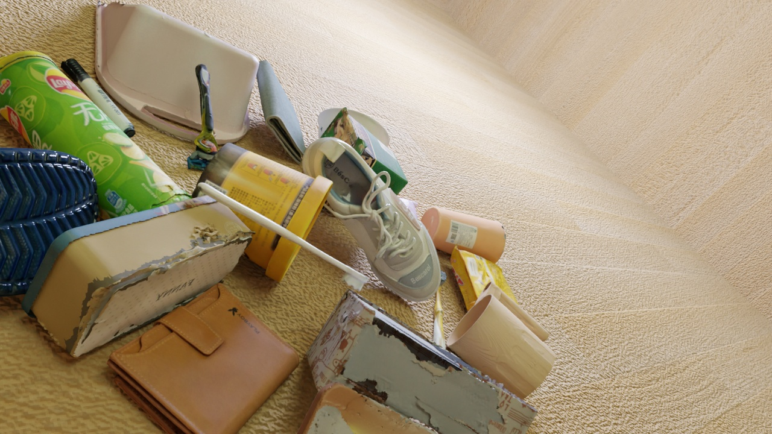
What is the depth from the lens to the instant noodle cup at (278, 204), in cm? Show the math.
Edges: (198, 178), (309, 233)
Real size across the view ≈ 12.7 cm
Size in pixels = √((309 − 198)² + (233 − 178)²) = 124 px
Focal length ≈ 550 px
Distance = focal length × real size ÷ size in pixels = 550 × 12.7 ÷ 124 = 56.3 cm
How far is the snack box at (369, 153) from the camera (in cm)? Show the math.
Edges: (319, 114), (406, 179)
Real size across the view ≈ 15.2 cm
Size in pixels = √((406 − 319)² + (179 − 114)²) = 109 px
Distance = focal length × real size ÷ size in pixels = 550 × 15.2 ÷ 109 = 76.7 cm
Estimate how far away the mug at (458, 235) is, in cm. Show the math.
Edges: (421, 221), (505, 242)
Real size across the view ≈ 13.4 cm
Size in pixels = √((505 − 421)² + (242 − 221)²) = 87 px
Distance = focal length × real size ÷ size in pixels = 550 × 13.4 ÷ 87 = 84.7 cm
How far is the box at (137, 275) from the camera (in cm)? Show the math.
Edges: (27, 314), (234, 213)
Real size across the view ≈ 18.2 cm
Size in pixels = √((234 − 27)² + (314 − 213)²) = 230 px
Distance = focal length × real size ÷ size in pixels = 550 × 18.2 ÷ 230 = 43.5 cm
